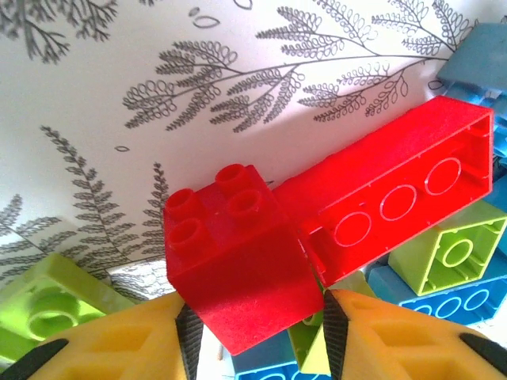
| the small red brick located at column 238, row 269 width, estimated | 3 cm. |
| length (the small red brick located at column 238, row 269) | 5 cm. |
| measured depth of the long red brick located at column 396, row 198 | 9 cm. |
